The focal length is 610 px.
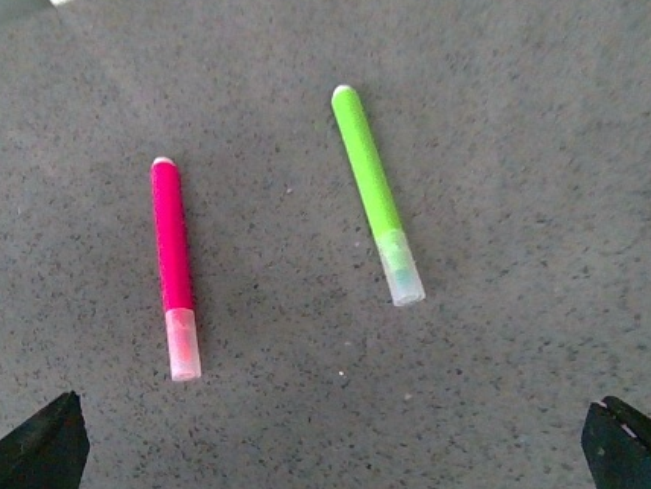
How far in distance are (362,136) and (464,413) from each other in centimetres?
15.5

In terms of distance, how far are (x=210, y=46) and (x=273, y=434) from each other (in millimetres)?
255

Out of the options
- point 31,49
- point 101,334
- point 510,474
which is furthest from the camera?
point 31,49

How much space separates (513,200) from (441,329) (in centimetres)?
7.7

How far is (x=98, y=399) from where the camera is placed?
1.025ft

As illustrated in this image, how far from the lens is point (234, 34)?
1.320 feet

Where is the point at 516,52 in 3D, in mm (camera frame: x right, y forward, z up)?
(106, 353, 107)

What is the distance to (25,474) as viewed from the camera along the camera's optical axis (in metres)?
0.075

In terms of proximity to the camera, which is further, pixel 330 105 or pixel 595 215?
pixel 330 105

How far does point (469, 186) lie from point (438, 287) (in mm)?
58

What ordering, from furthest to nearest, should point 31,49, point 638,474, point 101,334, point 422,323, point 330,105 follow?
1. point 31,49
2. point 330,105
3. point 101,334
4. point 422,323
5. point 638,474

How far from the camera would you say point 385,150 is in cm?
34.3

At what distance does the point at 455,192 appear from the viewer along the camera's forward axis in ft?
1.062

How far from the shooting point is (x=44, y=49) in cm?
43.5

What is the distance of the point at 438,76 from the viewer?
1.169 ft

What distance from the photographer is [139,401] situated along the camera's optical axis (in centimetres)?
30.8

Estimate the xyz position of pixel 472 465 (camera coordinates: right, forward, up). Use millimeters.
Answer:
(65, 268, -98)

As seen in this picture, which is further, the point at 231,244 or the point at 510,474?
the point at 231,244

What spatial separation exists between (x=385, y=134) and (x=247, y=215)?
0.294ft

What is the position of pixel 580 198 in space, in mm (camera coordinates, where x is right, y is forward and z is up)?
(125, 309, 22)

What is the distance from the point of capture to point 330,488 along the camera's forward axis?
0.274 m

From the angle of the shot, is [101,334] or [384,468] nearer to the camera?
[384,468]

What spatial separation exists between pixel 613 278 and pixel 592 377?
4.8 centimetres
